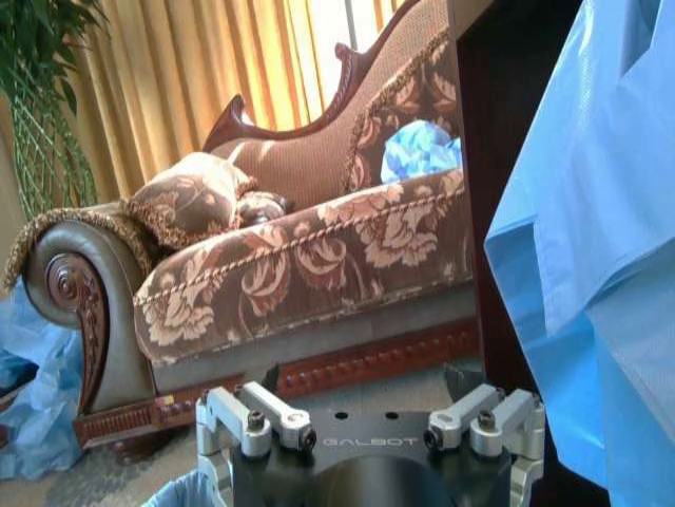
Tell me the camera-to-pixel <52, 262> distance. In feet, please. Pixel <52, 262> lies at roughly 3 ft from the camera.
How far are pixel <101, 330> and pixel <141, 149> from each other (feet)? The distance of pixel <101, 330> from pixel <141, 149> is about 6 ft.
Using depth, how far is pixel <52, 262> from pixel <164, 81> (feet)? The vector from pixel <52, 262> to pixel <164, 81> has a length of 6 ft.
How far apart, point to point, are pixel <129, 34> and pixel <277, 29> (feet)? The direct distance between pixel <129, 34> and pixel <277, 29> works out to 3 ft.
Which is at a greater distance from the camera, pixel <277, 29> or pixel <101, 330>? Of pixel <277, 29> and pixel <101, 330>, the one sitting further away is pixel <277, 29>.
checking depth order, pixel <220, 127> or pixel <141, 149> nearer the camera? Weighing pixel <220, 127> against pixel <141, 149> for camera distance, the nearer is pixel <220, 127>.
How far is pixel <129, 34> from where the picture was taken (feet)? From where the picture was taken, pixel <129, 34> is about 8 ft away.
